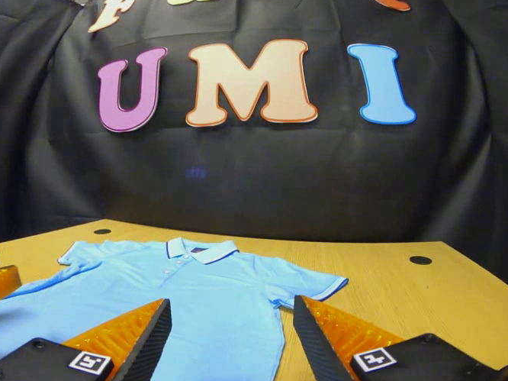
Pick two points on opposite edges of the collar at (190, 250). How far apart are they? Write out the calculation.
True span ≈ 15.2 cm
Endpoints: (166, 249), (232, 253)
Span in pixels = √((232 - 166)² + (253 - 249)²) = 66 px
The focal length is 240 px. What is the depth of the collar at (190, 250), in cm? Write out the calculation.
Distance from the camera = focal length × true span / span in pixels = 240 × 15.2 / 66 = 55.3 cm
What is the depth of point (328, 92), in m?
0.588
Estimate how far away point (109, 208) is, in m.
0.798
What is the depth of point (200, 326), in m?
0.271
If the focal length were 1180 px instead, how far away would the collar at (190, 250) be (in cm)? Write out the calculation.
Distance from the camera = focal length × true span / span in pixels = 1180 × 15.2 / 66 = 271.8 cm
